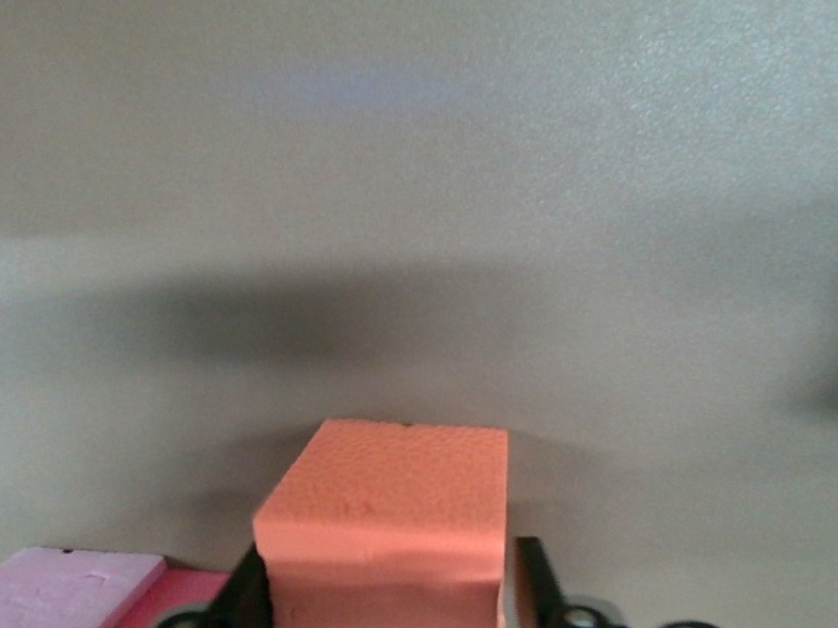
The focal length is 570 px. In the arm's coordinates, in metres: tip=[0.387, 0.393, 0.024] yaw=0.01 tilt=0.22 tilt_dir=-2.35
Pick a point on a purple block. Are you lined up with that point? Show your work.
Purple block: pixel (44, 593)
Where the gripper would land: (397, 557)
Error right in the picture ≈ -0.124 m
Error up in the picture ≈ -0.027 m
Picture right, in the arm's axes = (cos(yaw), sin(yaw)) = (cos(0.01), sin(0.01)) = (1.000, 0.010)
Picture up, in the arm's axes = (-sin(yaw), cos(yaw)) = (-0.010, 1.000)
Move = error right × picture right + error up × picture up = -0.124 × (1.000, 0.010) + (-0.027) × (-0.010, 1.000) = (-0.124, -0.028) m
Goal = tip + move = (0.387, 0.393) + (-0.124, -0.028) = (0.263, 0.365) m
Length of the move = √((-0.124)² + (-0.028)²) = 0.127 m
Lined up (within 0.02 m)? 0.127 ≥ 0.02, so no
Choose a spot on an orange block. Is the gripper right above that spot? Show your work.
Orange block: pixel (381, 531)
Where the gripper would land: (397, 557)
Error right in the picture ≈ 0.003 m
Error up in the picture ≈ 0.029 m
Picture right, in the arm's axes = (cos(yaw), sin(yaw)) = (cos(0.01), sin(0.01)) = (1.000, 0.010)
Picture up, in the arm's axes = (-sin(yaw), cos(yaw)) = (-0.010, 1.000)
Move = error right × picture right + error up × picture up = 0.003 × (1.000, 0.010) + 0.029 × (-0.010, 1.000) = (0.003, 0.029) m
Goal = tip + move = (0.387, 0.393) + (0.003, 0.029) = (0.390, 0.422) m
Length of the move = √(0.003² + 0.029²) = 0.029 m
Lined up (within 0.02 m)? 0.029 ≥ 0.02, so no
